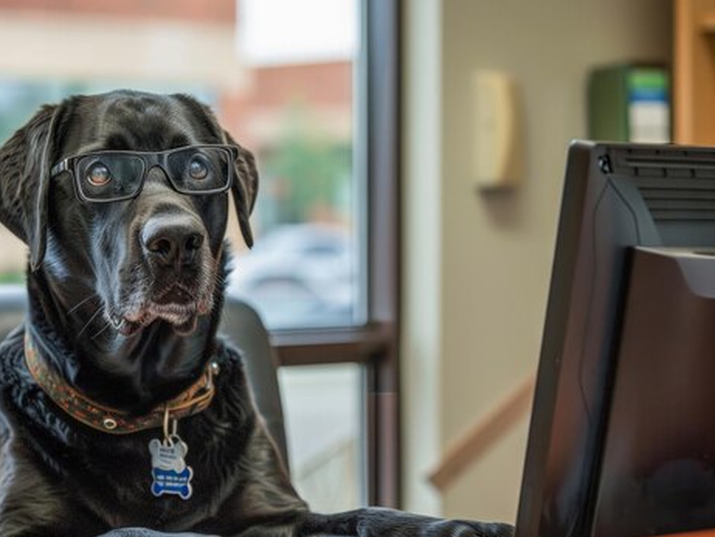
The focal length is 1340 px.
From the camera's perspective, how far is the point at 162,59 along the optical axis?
2997 millimetres

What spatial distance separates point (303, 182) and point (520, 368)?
0.71 m

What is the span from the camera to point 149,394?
134 centimetres

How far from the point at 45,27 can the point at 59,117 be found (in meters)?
1.61

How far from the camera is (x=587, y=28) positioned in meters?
3.41

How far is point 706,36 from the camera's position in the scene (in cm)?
328

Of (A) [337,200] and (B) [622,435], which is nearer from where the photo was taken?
(B) [622,435]

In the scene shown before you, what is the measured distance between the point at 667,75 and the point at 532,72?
1.24 ft

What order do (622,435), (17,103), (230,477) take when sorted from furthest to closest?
(17,103) > (230,477) > (622,435)

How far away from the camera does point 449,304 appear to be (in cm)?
319

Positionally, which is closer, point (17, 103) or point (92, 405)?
point (92, 405)

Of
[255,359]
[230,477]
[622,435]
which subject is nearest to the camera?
[622,435]

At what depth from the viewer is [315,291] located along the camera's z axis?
10.5 feet

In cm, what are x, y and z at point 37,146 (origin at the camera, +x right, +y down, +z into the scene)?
(-31, -12, 131)

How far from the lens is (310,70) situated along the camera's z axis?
3181mm

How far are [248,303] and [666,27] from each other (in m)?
2.00

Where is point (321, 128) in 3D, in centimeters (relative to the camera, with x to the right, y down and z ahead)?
(-9, -34, 322)

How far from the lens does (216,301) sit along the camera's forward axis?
1.37 m

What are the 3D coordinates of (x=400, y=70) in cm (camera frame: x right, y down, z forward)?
(10, -47, 321)

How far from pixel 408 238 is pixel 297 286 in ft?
0.98

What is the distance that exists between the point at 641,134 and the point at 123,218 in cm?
223

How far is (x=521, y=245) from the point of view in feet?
10.9

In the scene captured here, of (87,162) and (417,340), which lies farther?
(417,340)
